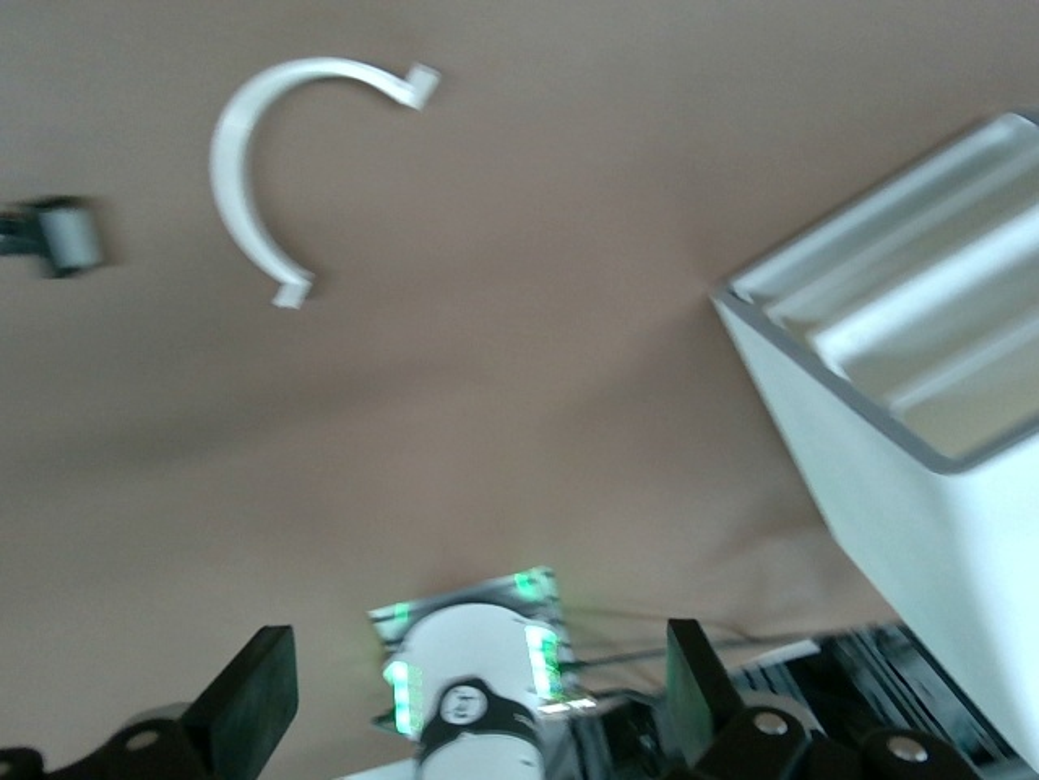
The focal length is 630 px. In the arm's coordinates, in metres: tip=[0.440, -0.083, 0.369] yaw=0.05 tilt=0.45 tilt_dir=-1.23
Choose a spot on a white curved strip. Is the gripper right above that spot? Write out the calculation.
White curved strip: pixel (229, 153)
Where the gripper would land: (441, 242)
Gap right in the picture ≈ -0.137 m
Gap up in the picture ≈ 0.074 m
Picture right, in the arm's axes = (cos(yaw), sin(yaw)) = (cos(0.05), sin(0.05)) = (0.999, 0.050)
Picture up, in the arm's axes = (-sin(yaw), cos(yaw)) = (-0.050, 0.999)
Move = gap right × picture right + gap up × picture up = -0.137 × (0.999, 0.050) + 0.074 × (-0.050, 0.999) = (-0.141, 0.067) m
Goal = tip + move = (0.440, -0.083) + (-0.141, 0.067) = (0.299, -0.016) m
Distance to move = √((-0.141)² + 0.067²) = 0.156 m
Lined up (within 0.02 m)? 0.156 ≥ 0.02, so no
